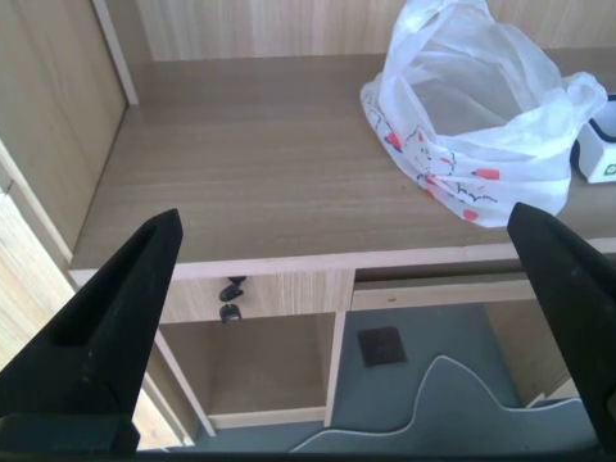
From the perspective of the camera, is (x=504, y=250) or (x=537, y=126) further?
(x=504, y=250)

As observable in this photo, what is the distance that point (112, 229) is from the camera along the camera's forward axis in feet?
1.598

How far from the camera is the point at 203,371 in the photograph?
87.2 cm

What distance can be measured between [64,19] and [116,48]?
0.124 meters

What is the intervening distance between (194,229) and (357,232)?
19.0cm

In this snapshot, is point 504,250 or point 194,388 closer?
point 504,250

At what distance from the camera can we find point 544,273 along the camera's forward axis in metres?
0.112

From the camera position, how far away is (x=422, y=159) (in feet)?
1.623

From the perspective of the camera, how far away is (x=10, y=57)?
36.9cm

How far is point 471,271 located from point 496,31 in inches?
13.76

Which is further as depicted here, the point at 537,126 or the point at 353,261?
the point at 353,261

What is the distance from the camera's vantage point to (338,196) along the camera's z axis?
0.527 meters

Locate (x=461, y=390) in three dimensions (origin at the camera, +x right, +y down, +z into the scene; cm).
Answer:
(39.4, 41.4, 107.0)

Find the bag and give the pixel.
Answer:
[472, 128]

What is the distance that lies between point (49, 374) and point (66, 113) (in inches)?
18.65

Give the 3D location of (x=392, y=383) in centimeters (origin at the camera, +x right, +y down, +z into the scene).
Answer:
(21.8, 40.0, 108.1)

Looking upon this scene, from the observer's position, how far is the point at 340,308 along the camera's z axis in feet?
1.893

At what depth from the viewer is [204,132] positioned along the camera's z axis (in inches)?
23.97
